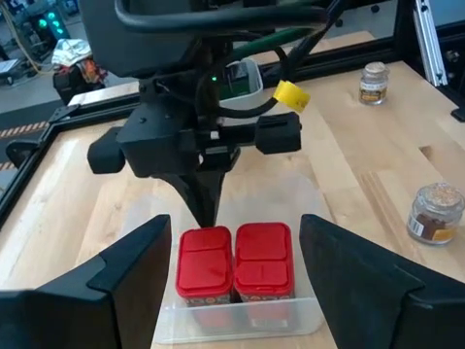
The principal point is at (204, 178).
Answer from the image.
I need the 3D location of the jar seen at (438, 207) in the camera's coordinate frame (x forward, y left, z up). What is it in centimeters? (29.2, -22.0, -2.8)
